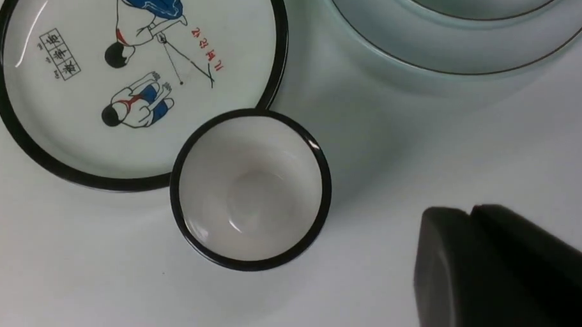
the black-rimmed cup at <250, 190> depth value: 332 mm
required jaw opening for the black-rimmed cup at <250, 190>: 77 mm
